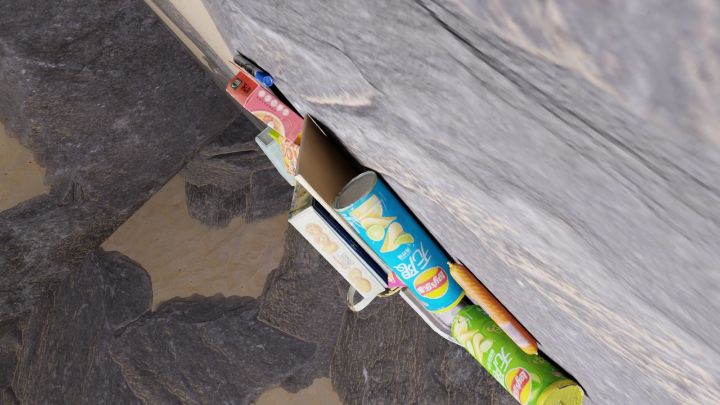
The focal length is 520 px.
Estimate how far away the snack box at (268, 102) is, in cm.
83.6
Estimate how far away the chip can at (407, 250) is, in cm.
68.6
